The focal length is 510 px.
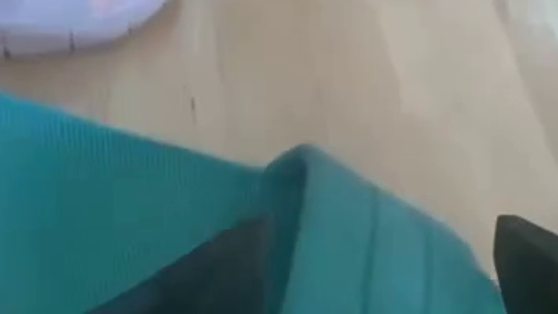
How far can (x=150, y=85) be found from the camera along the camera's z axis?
0.23 metres

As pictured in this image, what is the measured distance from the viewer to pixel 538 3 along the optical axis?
0.35 metres

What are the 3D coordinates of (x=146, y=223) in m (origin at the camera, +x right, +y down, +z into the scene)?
(-0.045, 0.023, 0.182)

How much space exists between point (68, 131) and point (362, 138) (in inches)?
5.11

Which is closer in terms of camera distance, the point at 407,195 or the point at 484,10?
the point at 407,195

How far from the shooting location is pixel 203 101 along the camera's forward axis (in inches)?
9.29

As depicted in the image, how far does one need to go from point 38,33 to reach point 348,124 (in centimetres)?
13.8

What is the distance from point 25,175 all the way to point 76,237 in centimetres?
2.8

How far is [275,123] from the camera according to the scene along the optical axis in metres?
0.24

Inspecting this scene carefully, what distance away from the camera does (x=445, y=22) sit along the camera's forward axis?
0.31 metres

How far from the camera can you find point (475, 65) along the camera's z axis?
11.77 inches

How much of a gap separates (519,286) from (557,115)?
9.81 inches

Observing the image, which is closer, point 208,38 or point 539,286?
point 539,286

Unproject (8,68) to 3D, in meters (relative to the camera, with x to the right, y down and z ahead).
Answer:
(-0.109, -0.036, 0.220)

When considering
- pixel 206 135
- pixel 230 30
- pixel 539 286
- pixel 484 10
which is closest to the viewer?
pixel 539 286

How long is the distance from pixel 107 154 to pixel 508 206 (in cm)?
19.3

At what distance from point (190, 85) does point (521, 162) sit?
0.18 meters

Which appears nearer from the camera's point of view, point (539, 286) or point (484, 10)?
point (539, 286)

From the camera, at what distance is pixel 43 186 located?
0.18 m

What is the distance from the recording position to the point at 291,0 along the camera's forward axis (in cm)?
28.4

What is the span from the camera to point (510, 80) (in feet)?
0.99

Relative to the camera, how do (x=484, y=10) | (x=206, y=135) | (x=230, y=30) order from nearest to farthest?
(x=206, y=135) < (x=230, y=30) < (x=484, y=10)

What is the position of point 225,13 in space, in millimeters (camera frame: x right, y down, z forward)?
(-26, -74, 266)
